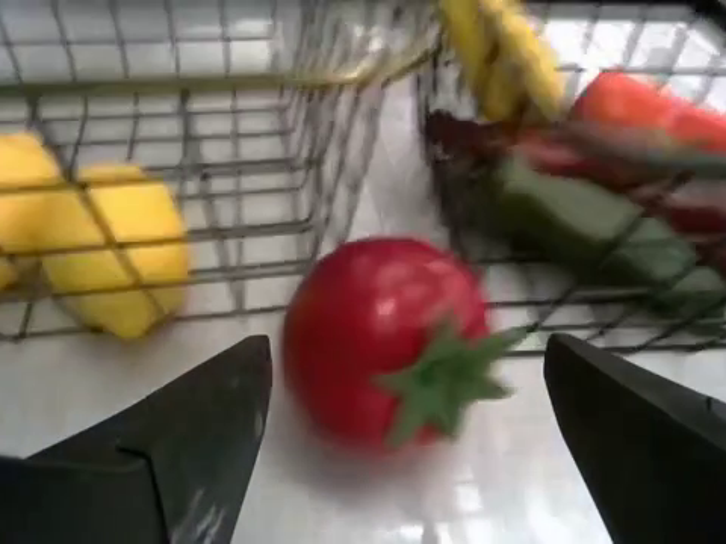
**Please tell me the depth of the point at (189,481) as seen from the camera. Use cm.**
6.9

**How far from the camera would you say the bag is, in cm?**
Not in frame.

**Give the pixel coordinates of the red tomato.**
(380,340)

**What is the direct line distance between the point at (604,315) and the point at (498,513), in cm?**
10.5

